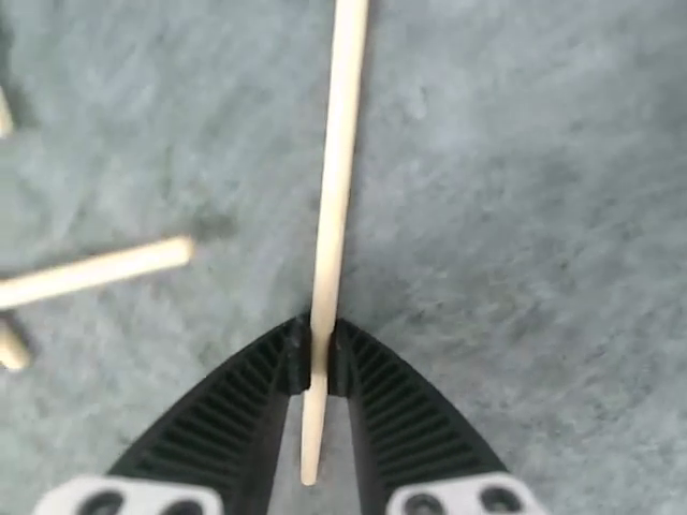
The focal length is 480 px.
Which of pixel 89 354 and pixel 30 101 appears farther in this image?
pixel 89 354

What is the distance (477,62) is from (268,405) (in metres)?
0.077

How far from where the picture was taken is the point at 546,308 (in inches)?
4.45

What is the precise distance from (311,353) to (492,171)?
0.057 m

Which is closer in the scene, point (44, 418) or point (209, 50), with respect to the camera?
point (209, 50)

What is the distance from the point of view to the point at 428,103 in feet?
0.308

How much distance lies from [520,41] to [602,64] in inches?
0.65

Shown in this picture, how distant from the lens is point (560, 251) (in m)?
0.107

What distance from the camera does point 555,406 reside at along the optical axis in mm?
125

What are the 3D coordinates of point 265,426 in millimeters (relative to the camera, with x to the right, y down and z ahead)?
(-17, 32, 91)

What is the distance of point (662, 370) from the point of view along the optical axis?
121 millimetres

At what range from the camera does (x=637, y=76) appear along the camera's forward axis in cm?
9.2

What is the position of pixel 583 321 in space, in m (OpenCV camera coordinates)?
(0.054, 0.015, 0.115)

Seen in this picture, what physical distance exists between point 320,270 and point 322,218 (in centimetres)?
1.2

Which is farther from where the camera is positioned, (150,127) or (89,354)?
(89,354)

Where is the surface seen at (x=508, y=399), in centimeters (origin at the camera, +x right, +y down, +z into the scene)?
(3.9, 3.6, 12.4)

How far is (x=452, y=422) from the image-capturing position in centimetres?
9.1

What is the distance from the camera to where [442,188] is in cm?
10.1

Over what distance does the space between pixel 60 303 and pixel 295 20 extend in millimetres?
81

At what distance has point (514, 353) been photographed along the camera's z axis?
0.388ft

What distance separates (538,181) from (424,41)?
0.120 feet
